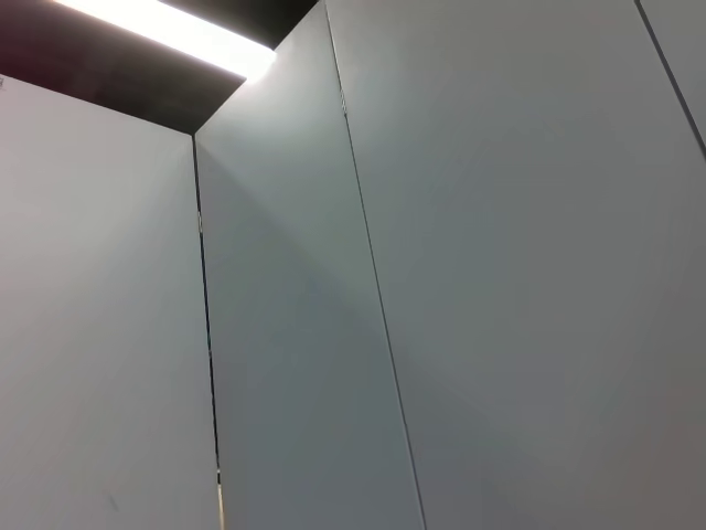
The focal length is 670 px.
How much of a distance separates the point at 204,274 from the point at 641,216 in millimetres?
788

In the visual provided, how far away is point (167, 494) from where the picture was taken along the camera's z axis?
0.96m

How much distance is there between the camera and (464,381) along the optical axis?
69.7 centimetres

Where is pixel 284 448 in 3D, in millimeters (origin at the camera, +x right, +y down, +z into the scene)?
(-104, 248, 915)

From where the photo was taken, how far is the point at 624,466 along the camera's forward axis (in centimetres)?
55.6

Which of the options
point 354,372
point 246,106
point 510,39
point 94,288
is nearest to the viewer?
point 510,39

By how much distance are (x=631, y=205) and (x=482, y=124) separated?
8.17 inches

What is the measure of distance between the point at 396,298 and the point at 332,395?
0.16m

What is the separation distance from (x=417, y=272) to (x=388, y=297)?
53mm

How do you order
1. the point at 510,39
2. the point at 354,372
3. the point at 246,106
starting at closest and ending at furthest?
the point at 510,39 → the point at 354,372 → the point at 246,106

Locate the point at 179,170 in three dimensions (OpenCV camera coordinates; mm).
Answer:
(-331, -176, 1225)

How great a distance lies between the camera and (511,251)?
677 millimetres

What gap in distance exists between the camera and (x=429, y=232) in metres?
0.77

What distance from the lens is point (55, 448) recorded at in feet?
2.91

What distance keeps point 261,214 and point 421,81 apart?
36.4cm

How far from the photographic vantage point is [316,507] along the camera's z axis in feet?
2.77

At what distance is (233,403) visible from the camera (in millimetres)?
1032

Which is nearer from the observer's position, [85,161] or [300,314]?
[300,314]

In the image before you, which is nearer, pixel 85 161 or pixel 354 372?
pixel 354 372

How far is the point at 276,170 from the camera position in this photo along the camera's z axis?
3.453 feet

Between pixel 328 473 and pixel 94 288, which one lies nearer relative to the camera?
pixel 328 473

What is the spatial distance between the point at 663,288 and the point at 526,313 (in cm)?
13.3

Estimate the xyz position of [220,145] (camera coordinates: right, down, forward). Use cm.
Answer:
(-25.6, -22.1, 121.8)
